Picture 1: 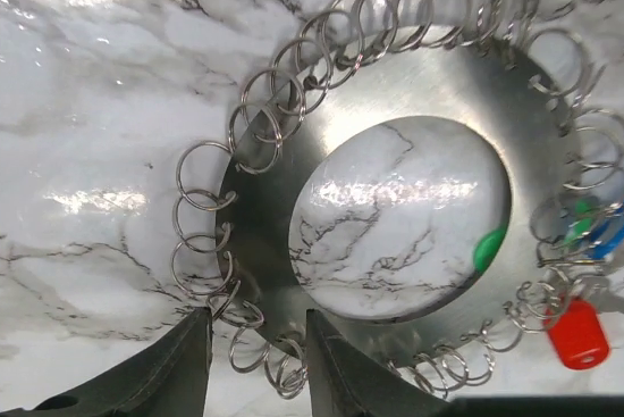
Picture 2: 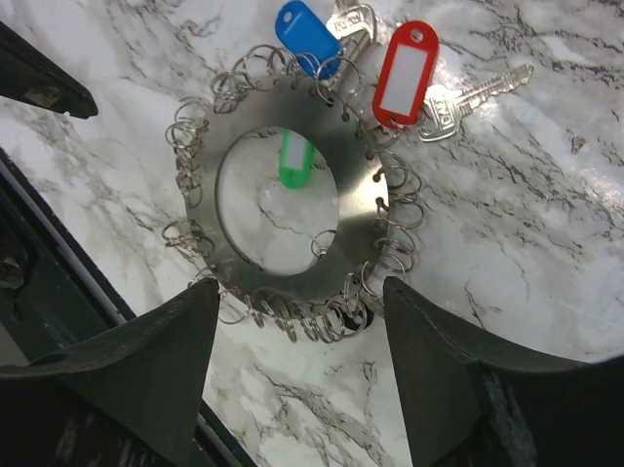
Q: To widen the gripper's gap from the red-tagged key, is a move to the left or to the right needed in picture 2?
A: left
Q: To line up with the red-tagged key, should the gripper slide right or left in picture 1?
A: right
